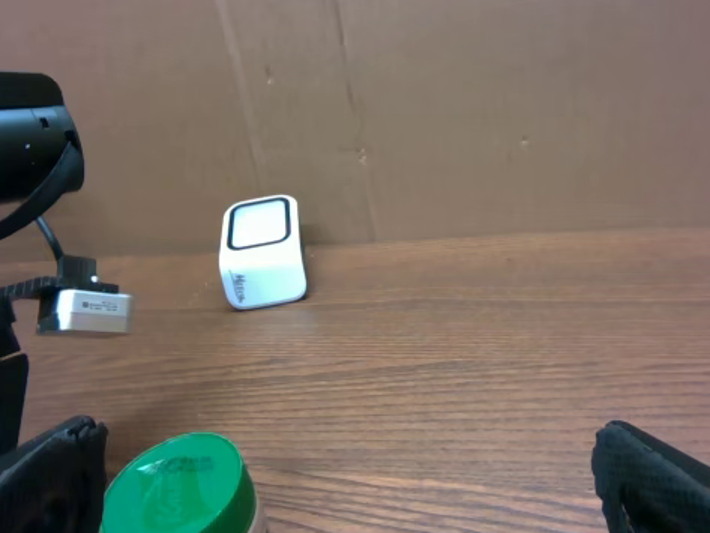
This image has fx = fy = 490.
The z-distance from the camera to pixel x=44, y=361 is 51.3 cm.
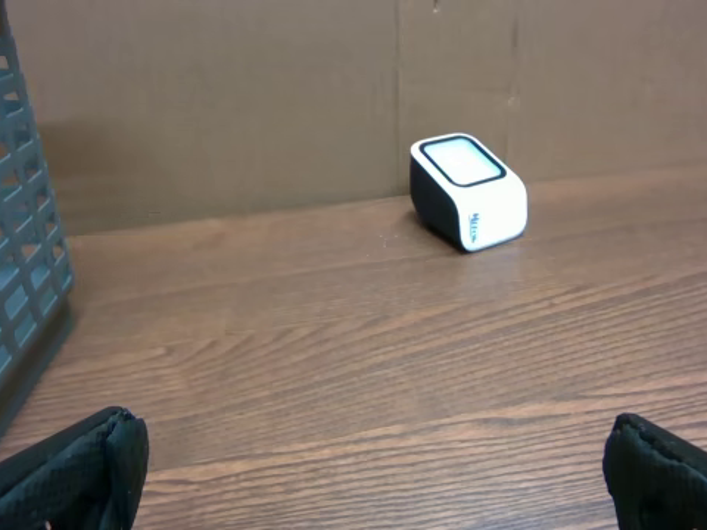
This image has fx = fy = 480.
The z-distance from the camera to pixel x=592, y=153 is 64.9 cm.
